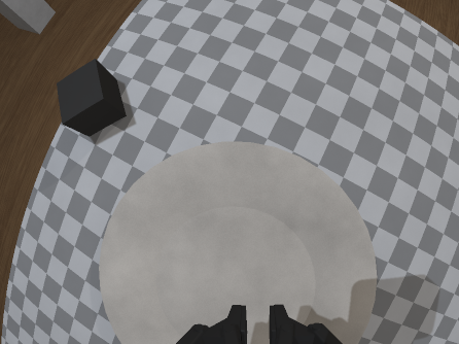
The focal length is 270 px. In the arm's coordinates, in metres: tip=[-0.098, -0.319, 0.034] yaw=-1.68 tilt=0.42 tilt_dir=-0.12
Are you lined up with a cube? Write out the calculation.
Cube: pixel (90, 99)
Where the gripper would land: (257, 290)
Offset right in the image ≈ -0.127 m
Offset up in the image ≈ 0.146 m
Image right, in the arm's axes = (cos(yaw), sin(yaw)) = (cos(-1.68), sin(-1.68)) = (-0.109, -0.994)
Image up, in the arm's axes = (-sin(yaw), cos(yaw)) = (0.994, -0.109)
Move = offset right × image right + offset up × image up = -0.127 × (-0.109, -0.994) + 0.146 × (0.994, -0.109) = (0.159, 0.110) m
Target = tip + move = (-0.098, -0.319) + (0.159, 0.110) = (0.061, -0.209) m
Length of the move = √(0.159² + 0.110²) = 0.193 m
Lined up (within 0.02 m)? 0.193 ≥ 0.02, so no
